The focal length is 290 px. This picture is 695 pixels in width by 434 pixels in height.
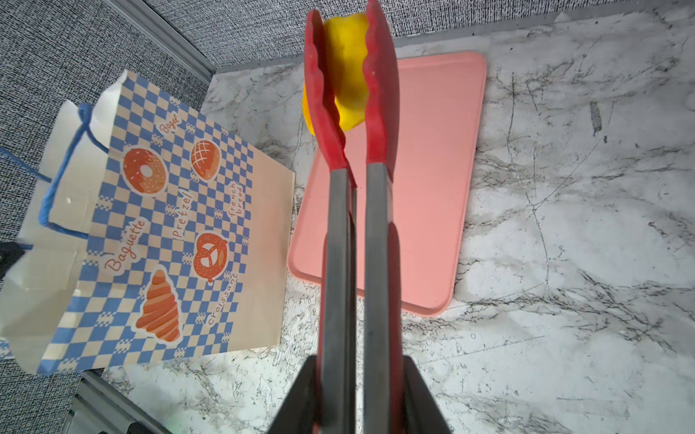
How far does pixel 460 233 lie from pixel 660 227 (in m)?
0.204

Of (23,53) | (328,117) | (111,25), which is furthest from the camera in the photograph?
(111,25)

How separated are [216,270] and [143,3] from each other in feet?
2.169

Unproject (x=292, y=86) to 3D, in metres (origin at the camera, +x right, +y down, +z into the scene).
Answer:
(-0.117, -0.264, 0.619)

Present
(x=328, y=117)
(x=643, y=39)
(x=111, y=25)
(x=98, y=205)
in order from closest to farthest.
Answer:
(x=328, y=117) < (x=98, y=205) < (x=643, y=39) < (x=111, y=25)

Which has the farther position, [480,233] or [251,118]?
[251,118]

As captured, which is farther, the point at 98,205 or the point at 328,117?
the point at 98,205

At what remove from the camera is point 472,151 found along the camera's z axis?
40.1 cm

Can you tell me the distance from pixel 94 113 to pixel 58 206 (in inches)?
4.48

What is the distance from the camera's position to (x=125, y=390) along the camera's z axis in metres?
0.596

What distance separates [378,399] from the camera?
72mm

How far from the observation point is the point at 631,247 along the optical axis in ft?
0.982

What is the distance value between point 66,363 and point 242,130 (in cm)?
50.3

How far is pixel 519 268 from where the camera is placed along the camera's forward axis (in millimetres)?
342

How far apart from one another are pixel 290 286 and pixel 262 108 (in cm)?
38.0

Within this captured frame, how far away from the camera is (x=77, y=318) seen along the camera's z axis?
24.6 centimetres

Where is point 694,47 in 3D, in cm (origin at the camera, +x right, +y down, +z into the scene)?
(41.4, -18.9, 31.7)

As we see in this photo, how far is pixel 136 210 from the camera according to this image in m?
0.292

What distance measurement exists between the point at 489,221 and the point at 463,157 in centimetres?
9.4

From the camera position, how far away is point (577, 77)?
1.207ft

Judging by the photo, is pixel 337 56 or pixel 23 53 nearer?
pixel 337 56

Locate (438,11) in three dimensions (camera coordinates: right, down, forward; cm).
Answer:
(15.9, -33.6, 48.4)

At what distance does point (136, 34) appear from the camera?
0.684 meters
